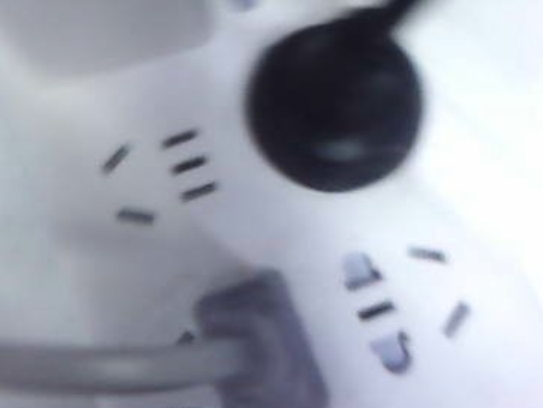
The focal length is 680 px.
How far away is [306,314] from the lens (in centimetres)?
14.2

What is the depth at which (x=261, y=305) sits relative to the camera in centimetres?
14.2

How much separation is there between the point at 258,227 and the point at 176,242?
18mm

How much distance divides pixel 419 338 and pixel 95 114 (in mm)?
84

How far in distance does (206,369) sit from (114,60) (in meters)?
0.068

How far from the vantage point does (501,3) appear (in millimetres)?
175

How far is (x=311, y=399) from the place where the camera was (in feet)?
0.456

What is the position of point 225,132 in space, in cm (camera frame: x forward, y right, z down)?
(14.8, -1.0, -1.6)

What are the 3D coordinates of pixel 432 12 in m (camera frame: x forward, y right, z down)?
(0.174, 0.042, -0.049)

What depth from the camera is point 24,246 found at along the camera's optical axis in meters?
0.162

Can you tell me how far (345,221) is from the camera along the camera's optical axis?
14.6 cm

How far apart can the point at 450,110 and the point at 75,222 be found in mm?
93

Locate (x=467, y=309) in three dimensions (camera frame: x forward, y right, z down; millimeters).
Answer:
(144, 40, 22)

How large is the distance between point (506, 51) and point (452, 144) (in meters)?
0.031

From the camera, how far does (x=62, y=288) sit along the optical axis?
16.0 centimetres

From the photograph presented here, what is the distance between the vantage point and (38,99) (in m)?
0.153

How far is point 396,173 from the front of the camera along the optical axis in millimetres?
149

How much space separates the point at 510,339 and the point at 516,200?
37 millimetres
